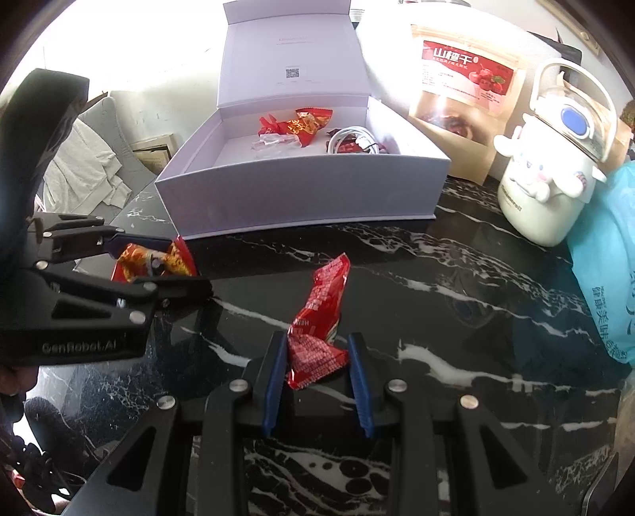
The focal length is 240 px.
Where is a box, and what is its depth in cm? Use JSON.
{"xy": [320, 190], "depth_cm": 16.5}
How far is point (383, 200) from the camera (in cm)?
17.6
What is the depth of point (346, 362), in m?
0.113
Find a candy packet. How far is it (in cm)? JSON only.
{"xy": [314, 359], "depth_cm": 10.9}
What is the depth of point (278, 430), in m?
0.103
